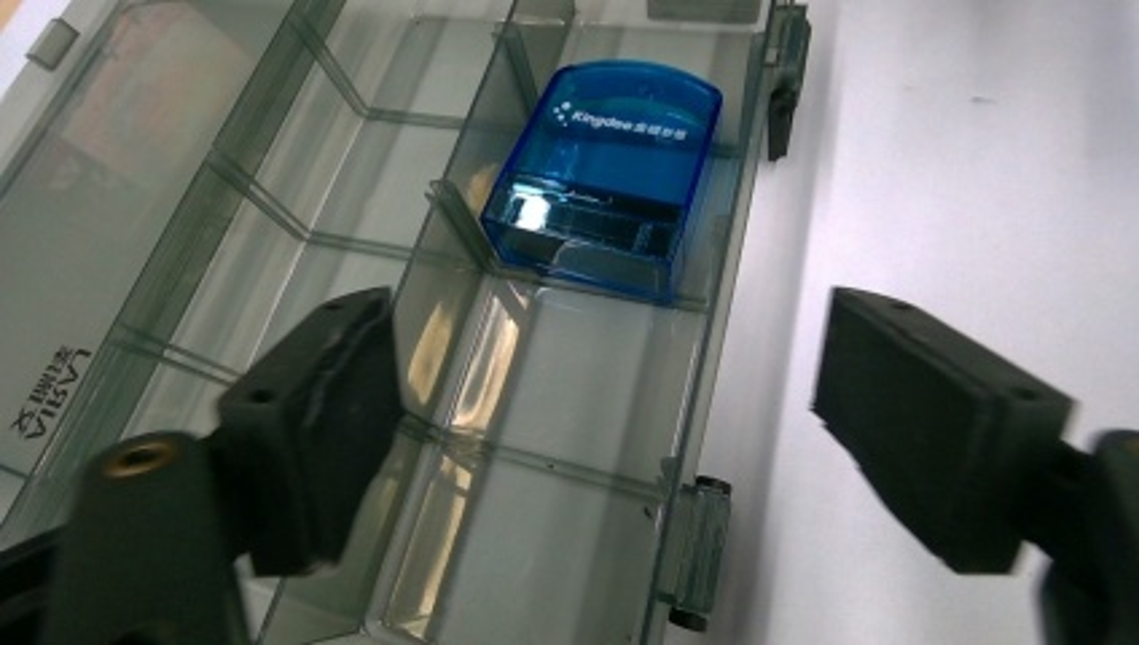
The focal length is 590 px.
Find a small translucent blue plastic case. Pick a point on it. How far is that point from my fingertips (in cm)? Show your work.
Where the fingertips would meet: at (621, 333), depth ≈ 11.2 cm
Small translucent blue plastic case: at (586, 208), depth ≈ 14.2 cm
Ahead = object depth - fingertip depth = 14.2 - 11.2 = 3.0 cm
Right of the fingertips ≈ -0.6 cm
Down from the fingertips ≈ -3.0 cm
Total distance = √(ahead² + right² + down²) = √(3.0² + (-0.6)² + (-3.0)²) = 4.3 cm
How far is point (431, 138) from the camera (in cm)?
18.9
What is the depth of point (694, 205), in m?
0.144
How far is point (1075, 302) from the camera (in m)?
0.137
